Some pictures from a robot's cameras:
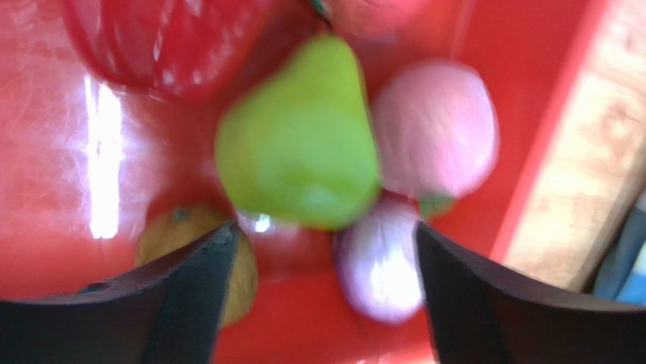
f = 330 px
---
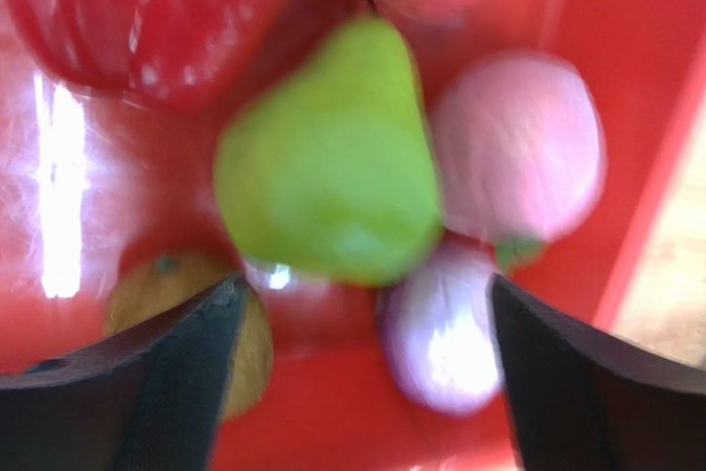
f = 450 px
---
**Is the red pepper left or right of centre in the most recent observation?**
Left.

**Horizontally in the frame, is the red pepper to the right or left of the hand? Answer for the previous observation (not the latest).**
Left.

